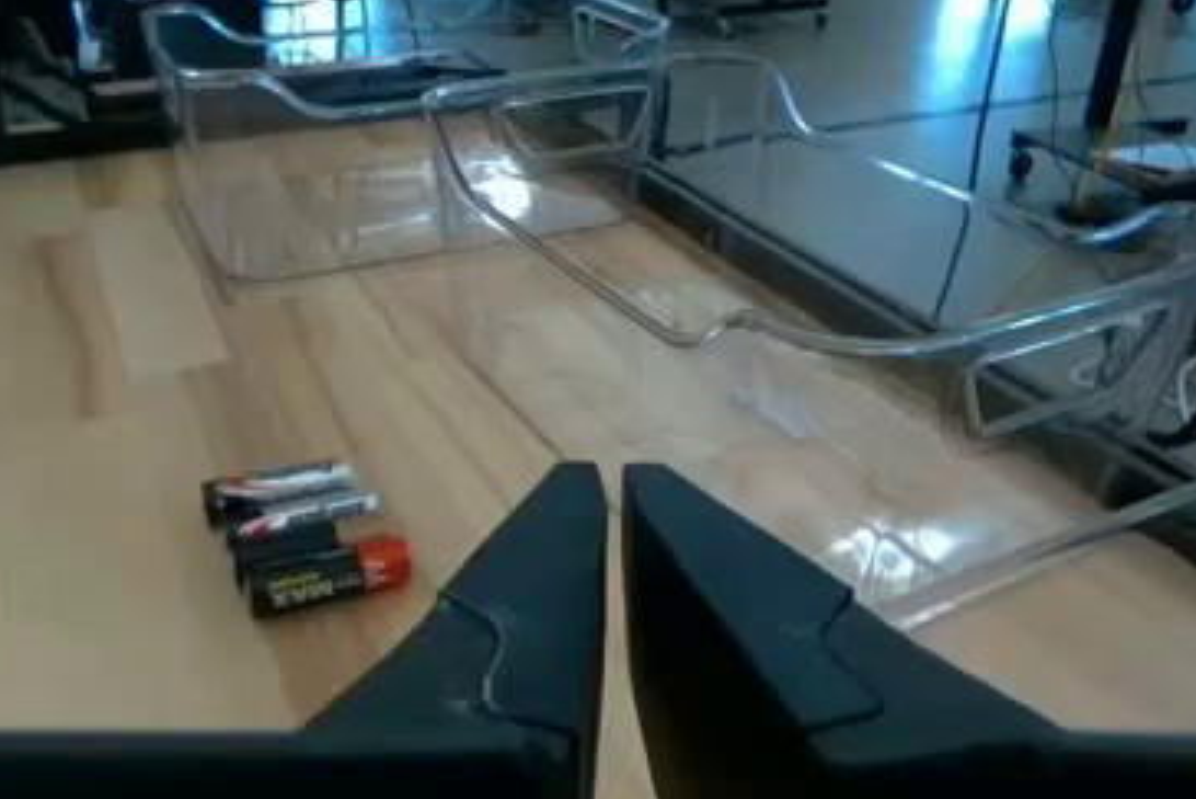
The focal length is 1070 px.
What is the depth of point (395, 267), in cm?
53.4
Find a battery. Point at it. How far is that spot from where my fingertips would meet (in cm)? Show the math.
Where the fingertips would meet: at (602, 508), depth ≈ 10.9 cm
Battery: at (363, 567), depth ≈ 31.9 cm
Forward = object depth - fingertip depth = 31.9 - 10.9 = 21.0 cm
Right of the fingertips ≈ -5.1 cm
Down from the fingertips ≈ 5.3 cm
Straight-line distance = √(forward² + right² + down²) = √(21.0² + (-5.1)² + 5.3²) = 22.3 cm
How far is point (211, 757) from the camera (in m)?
0.035
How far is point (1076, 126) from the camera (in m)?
3.259
